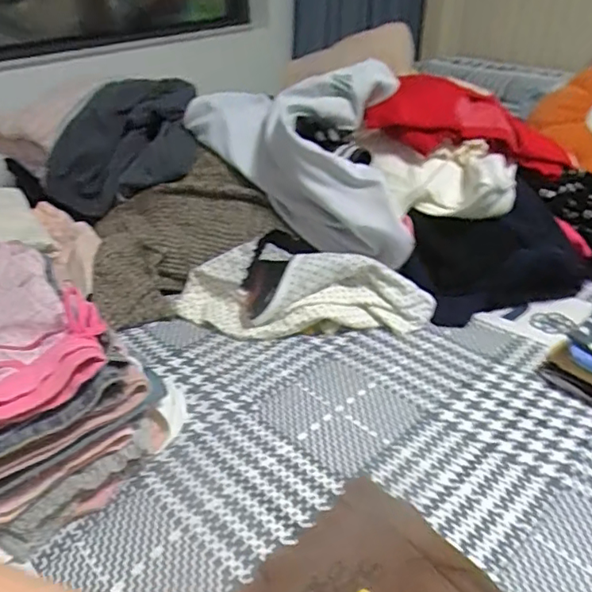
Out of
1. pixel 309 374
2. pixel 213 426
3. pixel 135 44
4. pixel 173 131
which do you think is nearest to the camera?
pixel 213 426

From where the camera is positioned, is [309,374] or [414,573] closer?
[414,573]

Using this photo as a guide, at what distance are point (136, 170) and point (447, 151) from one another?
55.3cm

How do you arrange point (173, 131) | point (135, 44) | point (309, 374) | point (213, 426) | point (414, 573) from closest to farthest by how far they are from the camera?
point (414, 573) < point (213, 426) < point (309, 374) < point (173, 131) < point (135, 44)

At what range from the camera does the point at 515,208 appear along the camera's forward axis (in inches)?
33.87

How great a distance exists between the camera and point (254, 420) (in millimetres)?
650

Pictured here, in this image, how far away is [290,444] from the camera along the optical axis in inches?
24.48

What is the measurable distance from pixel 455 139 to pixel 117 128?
24.73 inches

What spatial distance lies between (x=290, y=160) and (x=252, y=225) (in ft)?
0.433

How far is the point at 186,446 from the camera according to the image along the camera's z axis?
624mm

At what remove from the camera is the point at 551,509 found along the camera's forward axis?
55.2cm

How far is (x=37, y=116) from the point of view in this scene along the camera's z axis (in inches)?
40.74

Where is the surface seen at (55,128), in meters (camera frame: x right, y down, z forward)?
(-0.440, -0.307, 1.016)

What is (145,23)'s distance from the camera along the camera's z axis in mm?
1808

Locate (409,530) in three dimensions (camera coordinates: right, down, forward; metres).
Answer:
(0.106, 0.219, 0.520)

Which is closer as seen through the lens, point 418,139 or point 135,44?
point 418,139

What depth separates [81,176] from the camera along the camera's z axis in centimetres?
103.1

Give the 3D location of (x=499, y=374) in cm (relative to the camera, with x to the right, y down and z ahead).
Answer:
(26.4, 10.1, 72.1)

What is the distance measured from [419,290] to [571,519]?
13.95 inches

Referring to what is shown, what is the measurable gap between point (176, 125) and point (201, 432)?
1.890 feet

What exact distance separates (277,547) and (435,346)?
0.371 meters

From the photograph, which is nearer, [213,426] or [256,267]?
[213,426]

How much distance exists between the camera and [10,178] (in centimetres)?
119.7
